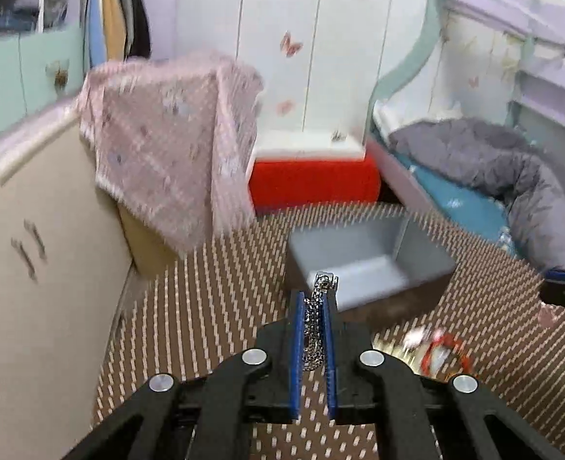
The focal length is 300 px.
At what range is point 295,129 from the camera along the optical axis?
165.6 centimetres

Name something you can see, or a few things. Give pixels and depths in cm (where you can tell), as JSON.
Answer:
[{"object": "brown white-dotted cloth", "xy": [224, 304], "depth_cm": 29.5}, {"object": "silver chain", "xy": [315, 329]}, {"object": "open grey box", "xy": [370, 265], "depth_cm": 33.6}, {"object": "red cord bracelet", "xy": [446, 351]}]

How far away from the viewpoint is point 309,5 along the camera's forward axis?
4.044 ft

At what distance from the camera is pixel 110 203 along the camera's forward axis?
99.3 centimetres

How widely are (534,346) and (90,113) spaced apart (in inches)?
45.09

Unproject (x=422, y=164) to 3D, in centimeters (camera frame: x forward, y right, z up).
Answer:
(123.8, 63.0, 29.8)

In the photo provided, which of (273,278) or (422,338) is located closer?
(422,338)

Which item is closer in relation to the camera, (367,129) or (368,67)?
(368,67)

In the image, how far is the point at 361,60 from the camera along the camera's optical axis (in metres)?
1.433

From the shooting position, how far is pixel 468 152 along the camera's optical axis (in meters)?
1.164

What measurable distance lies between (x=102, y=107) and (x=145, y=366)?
0.873m

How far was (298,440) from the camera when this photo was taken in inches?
7.34

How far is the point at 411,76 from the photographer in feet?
4.790

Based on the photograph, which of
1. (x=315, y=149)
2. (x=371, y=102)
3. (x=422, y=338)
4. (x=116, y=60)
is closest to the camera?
(x=422, y=338)

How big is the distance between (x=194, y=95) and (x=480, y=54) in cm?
176.5

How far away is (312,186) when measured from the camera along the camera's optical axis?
58.44 inches

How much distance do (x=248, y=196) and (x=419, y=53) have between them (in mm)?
1322

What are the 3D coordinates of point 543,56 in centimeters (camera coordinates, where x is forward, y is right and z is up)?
(118.5, 172.8, 118.8)
